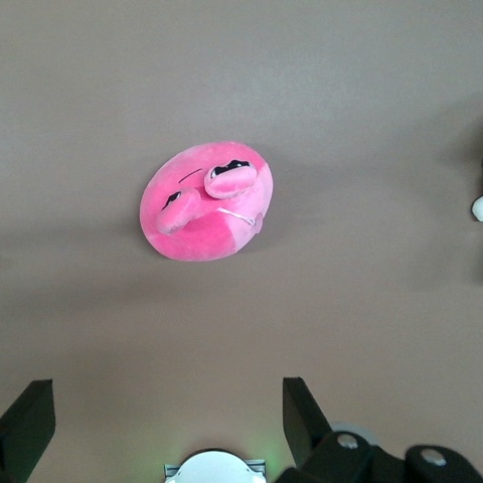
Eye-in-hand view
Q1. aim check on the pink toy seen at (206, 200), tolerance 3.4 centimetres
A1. No.

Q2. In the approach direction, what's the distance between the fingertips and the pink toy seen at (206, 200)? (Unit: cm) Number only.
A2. 29.3

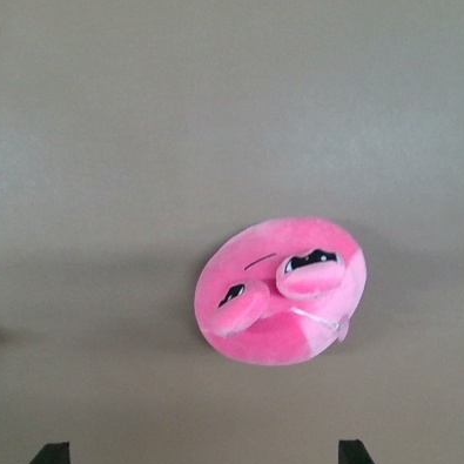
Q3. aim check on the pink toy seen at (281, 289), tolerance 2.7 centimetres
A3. No.

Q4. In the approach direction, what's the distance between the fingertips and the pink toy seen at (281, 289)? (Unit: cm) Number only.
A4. 22.6

